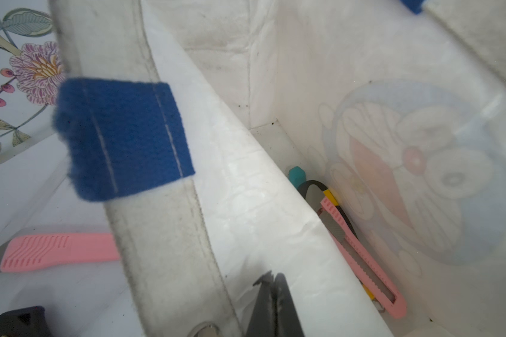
- Test item: indicate whether the pink knife at x=84, y=244 is located left or right of the gripper.
- left
- Tell me how much farther the gripper must advance to line up with the pink knife at x=84, y=244.
- 99mm
- need to line the fingers up with the pink cutter at x=397, y=308, which way, left or right?
- right
- Estimate the distance from the camera to the pink cutter at x=397, y=308.
- 235mm
